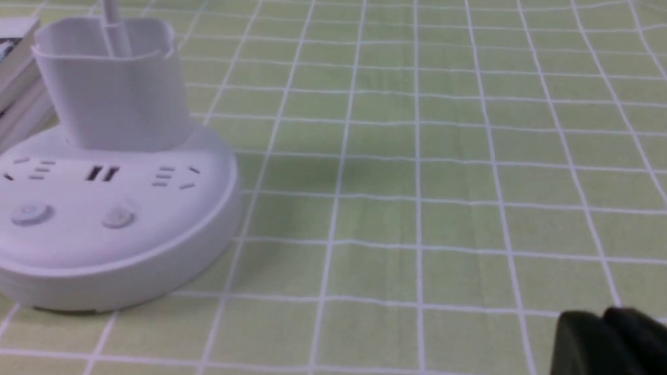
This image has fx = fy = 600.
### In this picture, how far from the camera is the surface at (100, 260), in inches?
Roughly 11.1 in.

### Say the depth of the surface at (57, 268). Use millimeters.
About 279 mm from the camera.

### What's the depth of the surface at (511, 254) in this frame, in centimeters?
Around 31.2 cm.

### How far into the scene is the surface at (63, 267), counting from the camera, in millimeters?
About 278 mm from the camera.

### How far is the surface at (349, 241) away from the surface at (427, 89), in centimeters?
Around 16.8 cm.

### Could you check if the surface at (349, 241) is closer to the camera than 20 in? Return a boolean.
True

